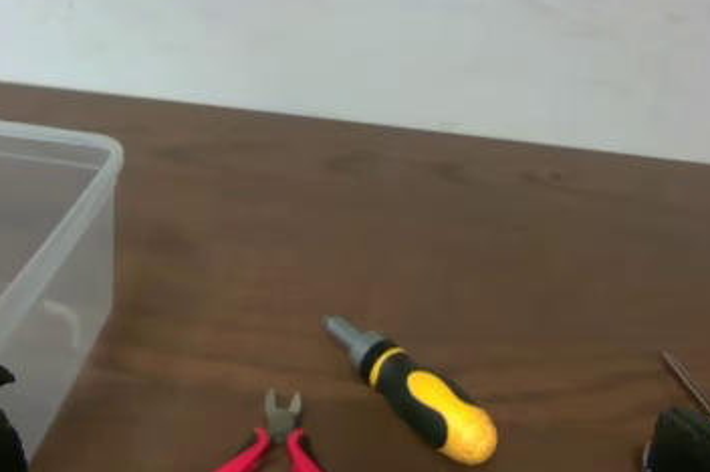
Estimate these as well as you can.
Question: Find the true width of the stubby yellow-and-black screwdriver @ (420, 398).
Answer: ~2.5 cm

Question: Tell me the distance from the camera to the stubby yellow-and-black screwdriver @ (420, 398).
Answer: ~30.0 cm

